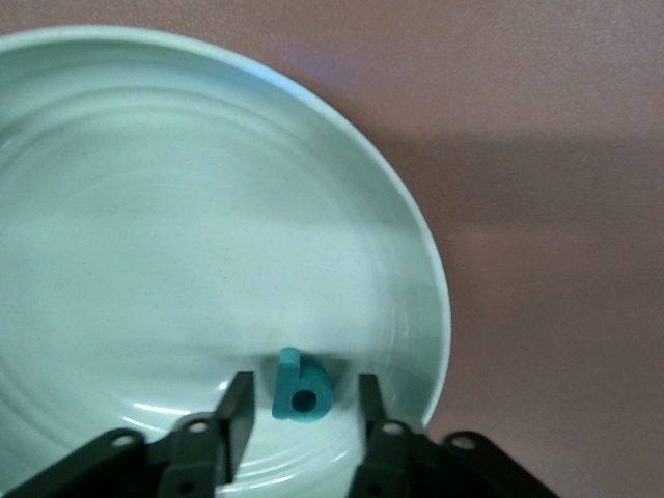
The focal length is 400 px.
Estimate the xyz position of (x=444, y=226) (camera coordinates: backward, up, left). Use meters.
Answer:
(-0.148, 0.009, -0.040)

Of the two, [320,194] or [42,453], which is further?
[42,453]

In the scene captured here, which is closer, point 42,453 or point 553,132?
point 553,132

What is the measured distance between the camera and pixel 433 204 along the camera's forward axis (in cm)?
14.5

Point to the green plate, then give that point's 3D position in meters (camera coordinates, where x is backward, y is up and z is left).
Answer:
(187, 209), at (-0.141, 0.015, 0.052)

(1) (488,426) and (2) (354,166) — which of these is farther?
(1) (488,426)

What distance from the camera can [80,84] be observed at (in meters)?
0.118

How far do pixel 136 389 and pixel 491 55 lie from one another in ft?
0.606

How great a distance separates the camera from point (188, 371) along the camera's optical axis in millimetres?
165

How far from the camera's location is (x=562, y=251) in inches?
5.97

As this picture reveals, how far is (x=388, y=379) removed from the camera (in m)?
0.157

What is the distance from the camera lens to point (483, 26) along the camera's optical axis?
0.124 meters

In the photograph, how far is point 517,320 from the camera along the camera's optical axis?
0.162 metres

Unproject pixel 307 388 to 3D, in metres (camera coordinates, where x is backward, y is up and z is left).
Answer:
(-0.153, -0.053, 0.010)

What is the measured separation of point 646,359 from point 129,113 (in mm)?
222

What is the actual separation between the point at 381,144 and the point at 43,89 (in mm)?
104

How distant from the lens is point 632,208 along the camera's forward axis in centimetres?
14.6

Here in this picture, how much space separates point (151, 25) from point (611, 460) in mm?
263
